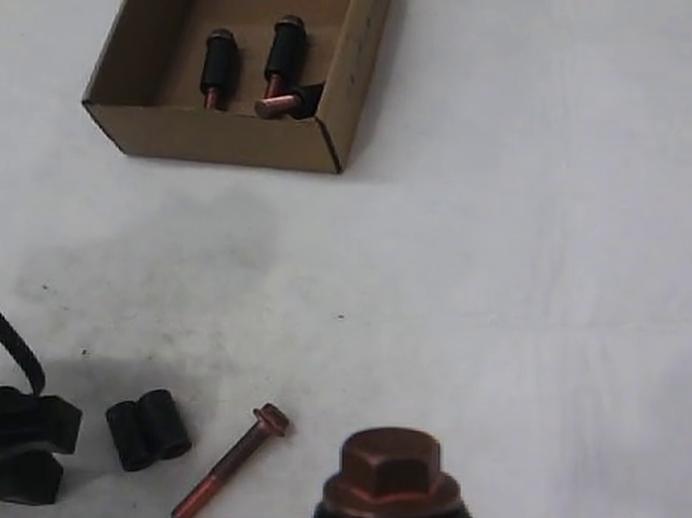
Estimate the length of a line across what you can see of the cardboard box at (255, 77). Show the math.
Actual size ≈ 16.3 cm
Opposite edges: (97, 63), (367, 88)
Size in the image = √((367 - 97)² + (88 - 63)²) = 271 px
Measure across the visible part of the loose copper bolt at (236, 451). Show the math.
Actual size ≈ 7.2 cm
Opposite edges: (174, 508), (281, 411)
Size in the image = √((281 - 174)² + (508 - 411)²) = 144 px
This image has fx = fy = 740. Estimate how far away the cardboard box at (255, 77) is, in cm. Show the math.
Distance from the camera = focal length · actual size / size in the image = 740 · 16.3 / 271 = 44.5 cm
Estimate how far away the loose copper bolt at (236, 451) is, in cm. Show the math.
Distance from the camera = focal length · actual size / size in the image = 740 · 7.2 / 144 = 37.0 cm
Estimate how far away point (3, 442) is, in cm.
32.8
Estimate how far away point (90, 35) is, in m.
0.528
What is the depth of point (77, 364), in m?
0.423
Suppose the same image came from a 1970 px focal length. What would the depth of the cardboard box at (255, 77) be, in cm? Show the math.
Distance from the camera = focal length · actual size / size in the image = 1970 · 16.3 / 271 = 118.5 cm
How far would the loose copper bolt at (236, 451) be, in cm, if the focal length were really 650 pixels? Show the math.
Distance from the camera = focal length · actual size / size in the image = 650 · 7.2 / 144 = 32.5 cm
